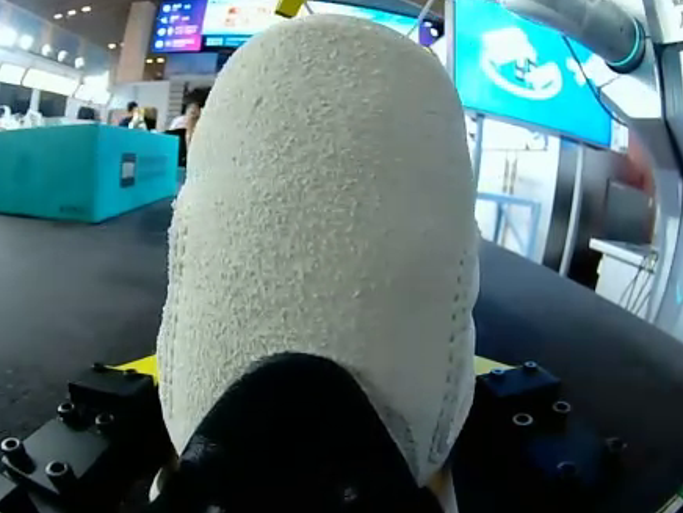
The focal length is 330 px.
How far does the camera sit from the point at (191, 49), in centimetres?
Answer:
Approximately 539.0 centimetres.
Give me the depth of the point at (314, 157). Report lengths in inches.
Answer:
Approximately 2.4 inches.
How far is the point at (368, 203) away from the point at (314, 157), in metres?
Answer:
Estimated: 0.014 metres.
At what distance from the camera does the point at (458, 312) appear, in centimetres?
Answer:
Looks like 6.6 centimetres.
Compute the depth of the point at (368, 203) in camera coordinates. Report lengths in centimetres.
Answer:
6.1 centimetres, roughly.
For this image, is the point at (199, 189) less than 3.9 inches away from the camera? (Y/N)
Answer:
Y
